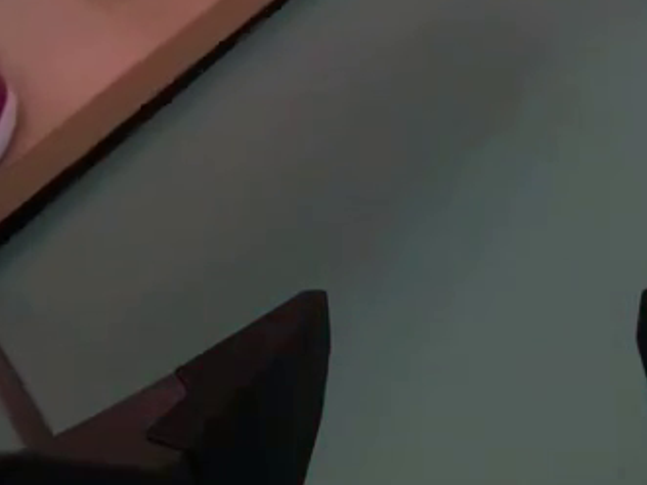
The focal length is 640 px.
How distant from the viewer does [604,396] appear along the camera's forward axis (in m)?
0.23

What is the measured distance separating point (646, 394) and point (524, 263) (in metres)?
0.07

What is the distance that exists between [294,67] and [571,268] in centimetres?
22.9

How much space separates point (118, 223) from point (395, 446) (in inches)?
8.61

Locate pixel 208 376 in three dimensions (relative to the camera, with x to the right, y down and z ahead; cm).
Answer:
(-1.3, 1.6, 7.8)

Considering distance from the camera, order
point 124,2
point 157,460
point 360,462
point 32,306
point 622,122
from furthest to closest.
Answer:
point 32,306 → point 622,122 → point 360,462 → point 124,2 → point 157,460

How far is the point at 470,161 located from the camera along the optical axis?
31.4cm

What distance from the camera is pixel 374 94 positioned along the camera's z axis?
0.37m

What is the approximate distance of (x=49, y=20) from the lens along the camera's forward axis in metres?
0.23

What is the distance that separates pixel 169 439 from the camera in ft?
0.21

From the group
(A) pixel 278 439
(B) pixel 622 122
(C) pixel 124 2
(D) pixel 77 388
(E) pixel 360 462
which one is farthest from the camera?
(D) pixel 77 388

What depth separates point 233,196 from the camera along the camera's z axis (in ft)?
1.20

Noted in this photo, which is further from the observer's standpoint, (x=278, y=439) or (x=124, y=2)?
(x=124, y=2)

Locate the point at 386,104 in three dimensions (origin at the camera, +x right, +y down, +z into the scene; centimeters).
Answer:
(3.7, -7.9, 35.9)

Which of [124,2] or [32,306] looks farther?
[32,306]

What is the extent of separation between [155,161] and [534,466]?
0.29 meters

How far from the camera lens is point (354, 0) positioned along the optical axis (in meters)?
0.42

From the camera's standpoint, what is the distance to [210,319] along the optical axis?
323mm

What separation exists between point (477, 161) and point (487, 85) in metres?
0.05

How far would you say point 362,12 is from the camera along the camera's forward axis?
0.41 metres

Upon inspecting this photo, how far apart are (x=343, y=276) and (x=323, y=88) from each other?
13.6 cm

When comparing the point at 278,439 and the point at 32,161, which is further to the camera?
the point at 32,161

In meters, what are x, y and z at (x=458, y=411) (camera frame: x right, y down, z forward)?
(0.054, 0.067, 0.249)
